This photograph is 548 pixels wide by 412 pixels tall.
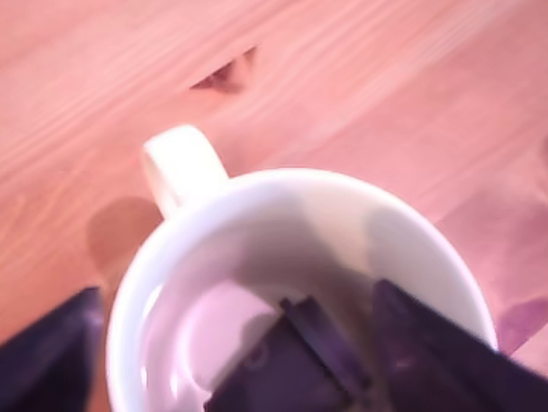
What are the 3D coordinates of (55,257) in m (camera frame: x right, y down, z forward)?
(-0.073, 0.017, 0.226)

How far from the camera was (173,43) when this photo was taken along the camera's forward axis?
25.7 cm

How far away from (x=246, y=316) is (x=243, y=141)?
0.068m

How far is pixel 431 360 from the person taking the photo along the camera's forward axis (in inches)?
3.98

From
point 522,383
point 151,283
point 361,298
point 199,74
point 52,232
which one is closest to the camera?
point 522,383

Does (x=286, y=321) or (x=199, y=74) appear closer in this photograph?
(x=286, y=321)

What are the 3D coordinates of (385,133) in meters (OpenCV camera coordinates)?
(0.040, -0.027, 0.255)

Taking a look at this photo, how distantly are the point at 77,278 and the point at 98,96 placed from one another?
0.067m

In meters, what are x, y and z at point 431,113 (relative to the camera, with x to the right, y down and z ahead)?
(0.058, -0.034, 0.260)

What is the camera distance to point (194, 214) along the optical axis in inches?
6.11

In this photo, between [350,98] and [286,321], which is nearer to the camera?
[286,321]

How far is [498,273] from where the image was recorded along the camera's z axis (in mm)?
244

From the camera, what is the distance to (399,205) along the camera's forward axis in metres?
0.161

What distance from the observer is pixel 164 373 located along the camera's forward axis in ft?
0.658

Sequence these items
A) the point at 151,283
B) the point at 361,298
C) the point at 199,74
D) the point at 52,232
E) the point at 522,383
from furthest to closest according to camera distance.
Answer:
the point at 199,74, the point at 52,232, the point at 361,298, the point at 151,283, the point at 522,383

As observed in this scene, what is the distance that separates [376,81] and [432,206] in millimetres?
52

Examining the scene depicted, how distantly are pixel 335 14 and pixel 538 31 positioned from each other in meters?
0.079

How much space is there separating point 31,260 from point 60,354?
0.433ft

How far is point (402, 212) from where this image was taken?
0.161m

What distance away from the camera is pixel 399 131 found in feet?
0.841

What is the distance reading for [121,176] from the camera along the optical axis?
0.238 meters

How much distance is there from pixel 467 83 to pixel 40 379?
0.697 feet

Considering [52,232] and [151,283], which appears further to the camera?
[52,232]
